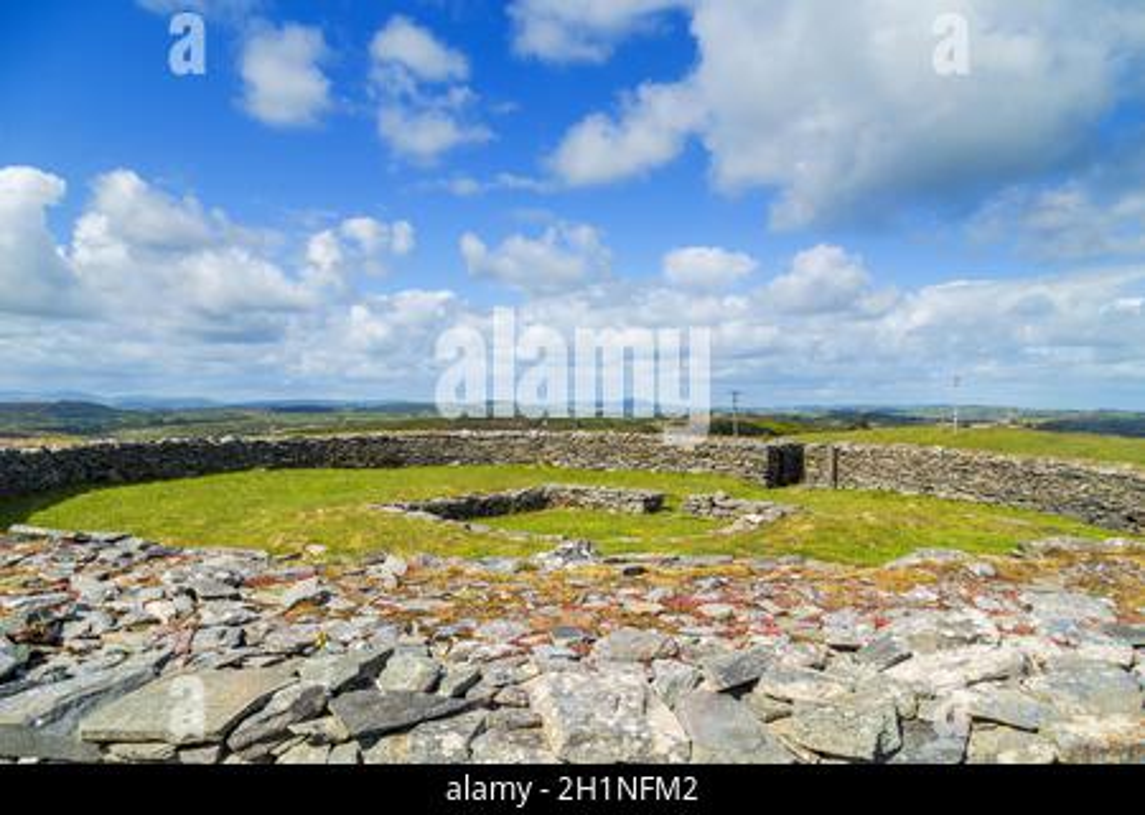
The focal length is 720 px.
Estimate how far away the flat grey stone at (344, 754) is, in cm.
417.2
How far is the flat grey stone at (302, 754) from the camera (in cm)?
419.1
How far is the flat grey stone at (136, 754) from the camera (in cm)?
419.1
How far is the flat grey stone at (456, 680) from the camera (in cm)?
494.9
